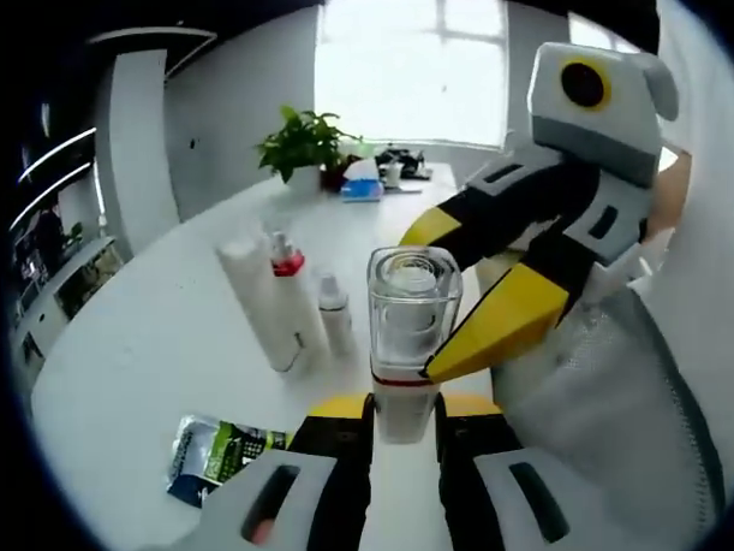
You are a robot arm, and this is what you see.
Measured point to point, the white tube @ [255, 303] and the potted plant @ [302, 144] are 79.6 cm apart.
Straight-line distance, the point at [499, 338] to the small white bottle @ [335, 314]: 20.3 cm.
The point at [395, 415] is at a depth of 9.5 cm.
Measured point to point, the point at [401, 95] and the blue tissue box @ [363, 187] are 157.6 cm apart.
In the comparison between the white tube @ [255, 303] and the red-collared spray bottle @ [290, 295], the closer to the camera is the white tube.
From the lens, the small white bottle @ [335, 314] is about 25.3 cm away.
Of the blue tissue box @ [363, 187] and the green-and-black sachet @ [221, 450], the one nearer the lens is the green-and-black sachet.
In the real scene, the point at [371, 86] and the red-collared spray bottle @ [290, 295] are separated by 223.2 cm, point to point.
